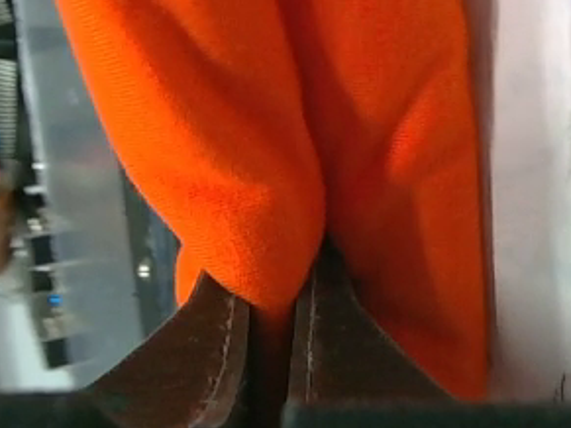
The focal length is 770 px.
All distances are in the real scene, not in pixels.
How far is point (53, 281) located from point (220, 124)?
2.545ft

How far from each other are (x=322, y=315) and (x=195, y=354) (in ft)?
0.068

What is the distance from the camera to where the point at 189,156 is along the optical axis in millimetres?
109

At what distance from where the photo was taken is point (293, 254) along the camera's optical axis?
0.374 feet

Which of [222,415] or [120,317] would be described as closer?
[222,415]

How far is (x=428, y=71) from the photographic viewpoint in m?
0.117

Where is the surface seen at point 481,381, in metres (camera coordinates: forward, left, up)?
(0.133, -0.034, -0.029)

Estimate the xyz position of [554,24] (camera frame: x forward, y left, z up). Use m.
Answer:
(0.104, -0.037, 0.026)

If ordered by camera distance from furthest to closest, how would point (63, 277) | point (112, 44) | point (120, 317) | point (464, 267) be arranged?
point (63, 277), point (120, 317), point (464, 267), point (112, 44)

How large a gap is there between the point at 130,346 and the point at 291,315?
369 mm

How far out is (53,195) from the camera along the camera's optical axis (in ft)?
2.374

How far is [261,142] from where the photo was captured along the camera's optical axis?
0.361 feet

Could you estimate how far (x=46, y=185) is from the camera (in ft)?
2.517

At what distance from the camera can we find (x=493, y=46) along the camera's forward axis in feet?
0.382

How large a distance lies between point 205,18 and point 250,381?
0.159ft

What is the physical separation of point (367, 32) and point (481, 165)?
30 millimetres

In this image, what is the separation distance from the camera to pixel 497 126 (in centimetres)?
12.0

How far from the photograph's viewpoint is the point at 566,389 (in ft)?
0.383

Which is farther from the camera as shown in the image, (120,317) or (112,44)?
(120,317)

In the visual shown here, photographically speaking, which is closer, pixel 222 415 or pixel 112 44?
pixel 222 415

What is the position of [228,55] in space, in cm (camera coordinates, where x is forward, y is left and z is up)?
(10.7, 0.8, 2.2)

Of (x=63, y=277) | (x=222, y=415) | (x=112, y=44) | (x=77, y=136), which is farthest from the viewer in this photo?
(x=63, y=277)
